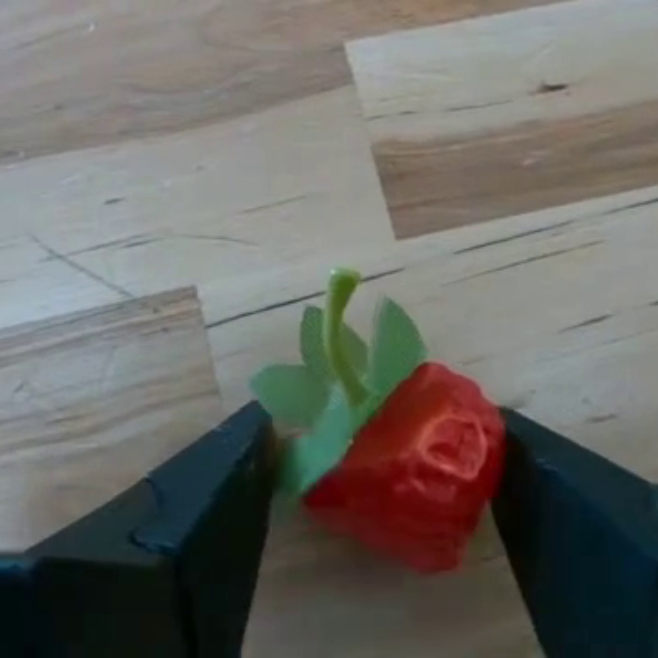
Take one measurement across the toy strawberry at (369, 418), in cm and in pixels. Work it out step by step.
Physical span ≈ 4.0 cm
Edges: (297, 365), (483, 504)
Span in pixels = √((483 − 297)² + (504 − 365)²) = 232 px
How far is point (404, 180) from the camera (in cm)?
11.7
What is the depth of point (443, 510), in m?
0.085
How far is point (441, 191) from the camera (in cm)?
11.7
